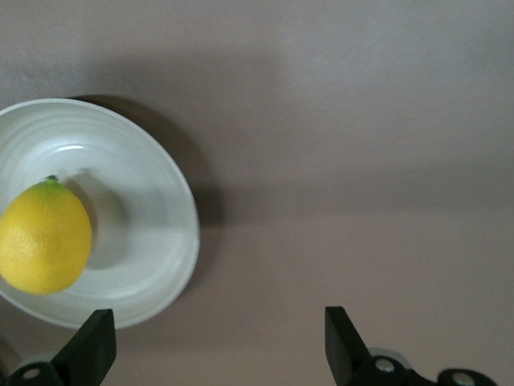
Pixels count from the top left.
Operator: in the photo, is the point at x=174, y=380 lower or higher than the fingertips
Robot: lower
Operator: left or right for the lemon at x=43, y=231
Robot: left
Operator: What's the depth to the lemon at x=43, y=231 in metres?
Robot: 0.245
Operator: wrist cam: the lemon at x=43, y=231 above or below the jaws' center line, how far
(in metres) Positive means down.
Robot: -0.016
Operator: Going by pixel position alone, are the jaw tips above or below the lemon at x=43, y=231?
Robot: below
